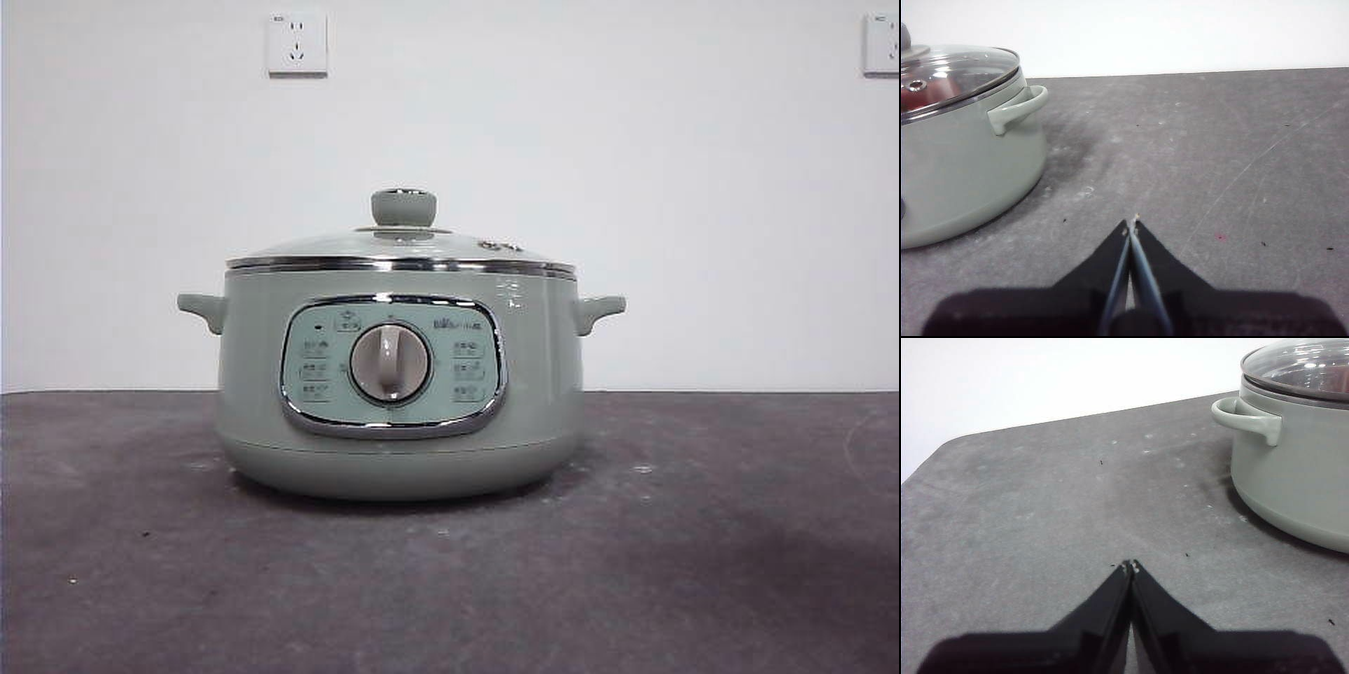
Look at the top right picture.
- the point at column 926, row 301 z-depth: 26 centimeters
- the point at column 1023, row 235 vs the point at column 1097, row 189 closest: the point at column 1023, row 235
- depth of the point at column 958, row 246: 32 centimeters
- distance camera to the point at column 1319, row 110: 50 centimeters
- distance camera to the point at column 902, row 119: 25 centimeters
- depth reading for the point at column 1114, row 175: 40 centimeters
- Euclidean the point at column 902, row 119–the point at column 1114, row 175: 22 centimeters
- true distance the point at column 1023, row 235 to the point at column 1097, row 189: 10 centimeters
